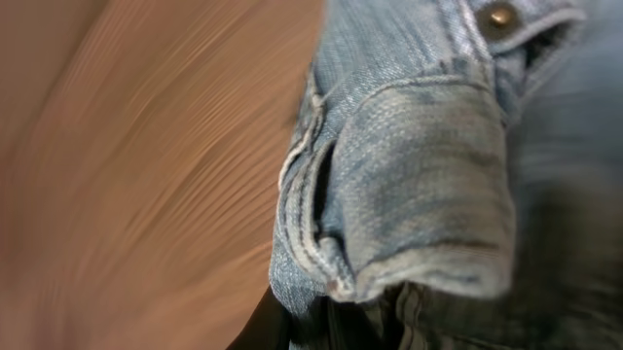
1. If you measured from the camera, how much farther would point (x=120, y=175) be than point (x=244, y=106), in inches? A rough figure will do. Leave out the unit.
4
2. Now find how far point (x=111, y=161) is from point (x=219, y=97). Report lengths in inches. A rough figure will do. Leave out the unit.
8
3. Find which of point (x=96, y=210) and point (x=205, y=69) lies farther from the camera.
point (x=96, y=210)
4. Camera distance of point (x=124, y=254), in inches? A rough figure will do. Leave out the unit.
17
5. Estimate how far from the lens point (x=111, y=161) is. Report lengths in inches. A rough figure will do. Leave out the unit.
17
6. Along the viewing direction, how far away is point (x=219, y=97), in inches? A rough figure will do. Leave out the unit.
13
